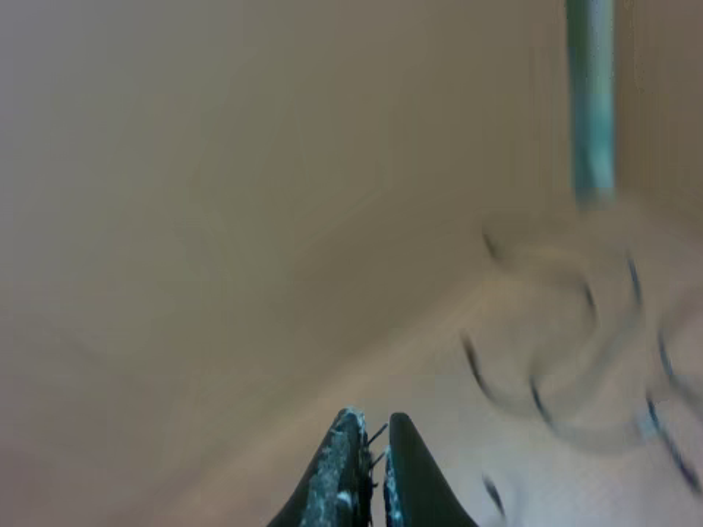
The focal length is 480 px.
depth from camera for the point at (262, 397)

72.3 centimeters

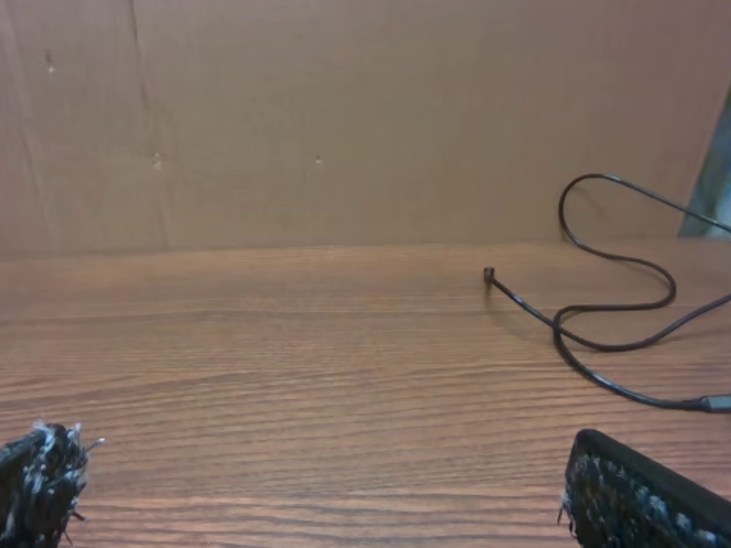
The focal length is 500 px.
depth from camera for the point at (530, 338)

45.3 centimeters

